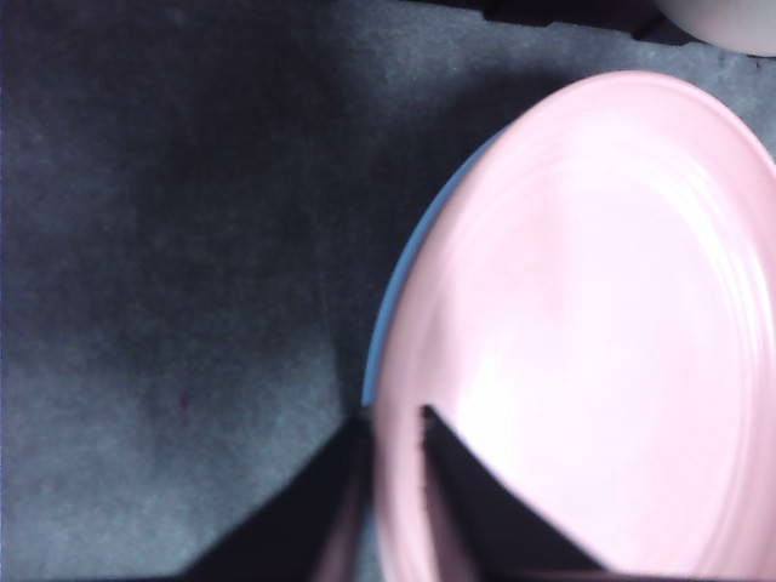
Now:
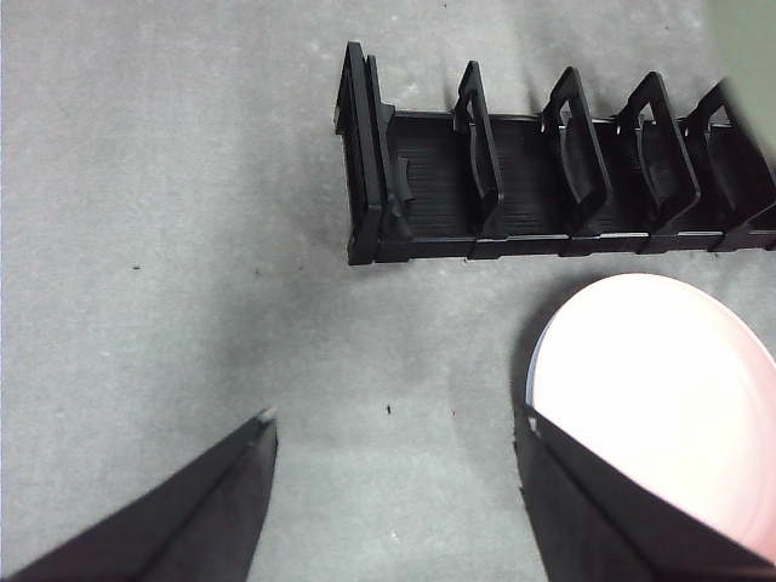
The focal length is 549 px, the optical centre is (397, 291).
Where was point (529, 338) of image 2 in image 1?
[390, 214]
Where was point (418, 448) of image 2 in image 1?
[66, 499]
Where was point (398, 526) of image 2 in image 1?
out of view
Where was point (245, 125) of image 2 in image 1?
out of view
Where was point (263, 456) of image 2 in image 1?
on the gripper
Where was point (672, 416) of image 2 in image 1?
[638, 373]
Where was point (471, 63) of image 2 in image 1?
out of view
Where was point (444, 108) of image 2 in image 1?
out of view
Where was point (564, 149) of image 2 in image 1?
out of view
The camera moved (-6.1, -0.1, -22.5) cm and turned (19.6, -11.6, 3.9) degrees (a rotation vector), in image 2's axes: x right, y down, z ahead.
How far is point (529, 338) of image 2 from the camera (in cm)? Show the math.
Same point in image 1: (390, 214)
Lens distortion: small
With the camera's turn undone = (390, 214) rotated by (-19.6, 11.6, -3.9) degrees = (505, 401)
Shift in y = 401 - 338 = 63 px
Pixels from centre = 401 - 291 = 110 px
Depth = (focal length * move down - pixels from centre * move ahead) / shift = (549 * (-0.1) - 110 * (-22.5)) / 63 = (-54.9 - (-2475)) / 63 = 2420.1 / 63 = 38.4 cm
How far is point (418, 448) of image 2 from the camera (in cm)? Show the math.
Same point in image 1: (66, 499)
Lens distortion: small
With the camera's turn undone = (66, 499) rotated by (-19.6, 11.6, -3.9) degrees = (173, 741)
Shift in y = 741 - 448 = 293 px
Pixels from centre = 741 - 291 = 450 px
Depth = (focal length * move down - pixels from centre * move ahead) / shift = (549 * (-0.1) - 450 * (-22.5)) / 293 = (-54.9 - (-10125)) / 293 = 10070.1 / 293 = 34.4 cm
